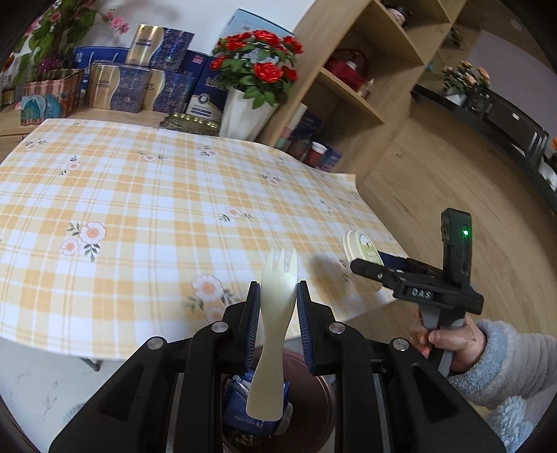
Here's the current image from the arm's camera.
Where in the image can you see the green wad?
I'd need a view that shows the green wad, and this one doesn't.
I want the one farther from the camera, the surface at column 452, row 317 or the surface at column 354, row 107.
the surface at column 354, row 107
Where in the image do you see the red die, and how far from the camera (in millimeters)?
I can't see the red die here.
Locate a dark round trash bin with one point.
column 315, row 407
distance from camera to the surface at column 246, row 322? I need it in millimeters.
84 millimeters
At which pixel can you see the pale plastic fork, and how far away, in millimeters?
column 273, row 324, 118 millimeters
